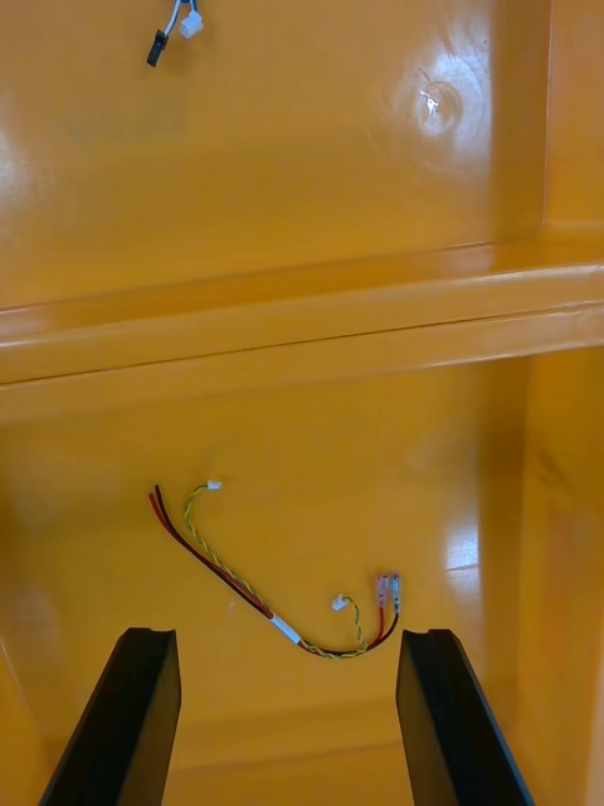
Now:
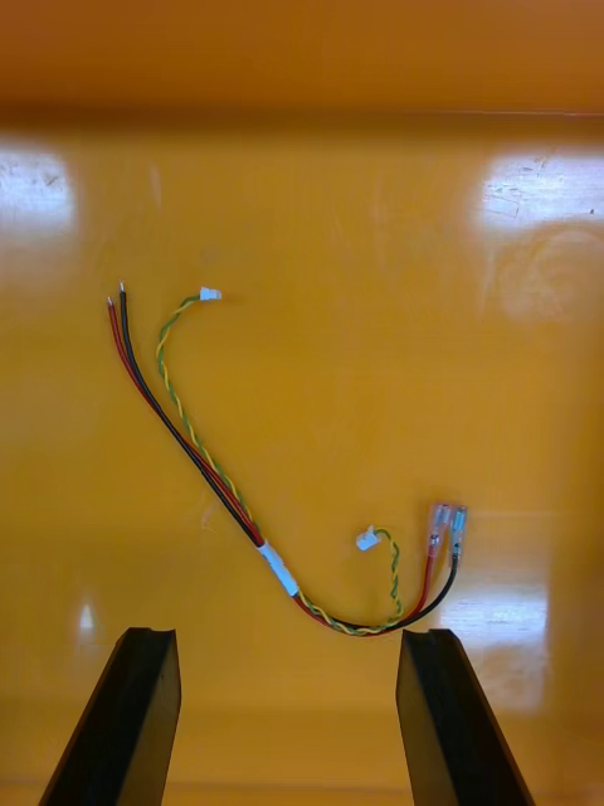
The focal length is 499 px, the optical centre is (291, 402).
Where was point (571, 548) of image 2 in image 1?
[472, 587]
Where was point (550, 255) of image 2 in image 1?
[429, 423]
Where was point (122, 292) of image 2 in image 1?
[156, 486]
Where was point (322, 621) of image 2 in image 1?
[317, 654]
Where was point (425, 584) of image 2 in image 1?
[381, 622]
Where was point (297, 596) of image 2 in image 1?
[300, 642]
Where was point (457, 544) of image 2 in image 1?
[396, 598]
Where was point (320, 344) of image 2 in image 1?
[289, 496]
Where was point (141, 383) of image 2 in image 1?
[178, 536]
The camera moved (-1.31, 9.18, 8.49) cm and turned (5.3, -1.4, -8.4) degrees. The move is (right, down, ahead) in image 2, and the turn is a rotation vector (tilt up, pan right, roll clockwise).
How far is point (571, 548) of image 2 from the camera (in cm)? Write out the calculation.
Same point in image 1: (472, 587)
Lens distortion: small
Without the rotation = (472, 587) rotated by (-5.3, 1.4, 8.4) degrees = (460, 670)
Disparity in y = 670 − 548 = 122 px
Pixels from centre = 670 − 402 = 268 px
Depth = (focal length × move down − pixels from centre × move ahead) / disparity = (499 × 9.18 − 268 × 8.49) / 122 = (4580.82 − 2275.32) / 122 = 2305.5 / 122 = 18.9 cm
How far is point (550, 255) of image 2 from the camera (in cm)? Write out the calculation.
Same point in image 1: (429, 423)
Lens distortion: small
Without the rotation = (429, 423) rotated by (-5.3, 1.4, 8.4) degrees = (436, 491)
Disparity in y = 491 − 255 = 236 px
Pixels from centre = 491 − 402 = 89 px
Depth = (focal length × move down − pixels from centre × move ahead) / disparity = (499 × 9.18 − 89 × 8.49) / 236 = (4580.82 − 755.61) / 236 = 3825.21 / 236 = 16.2 cm
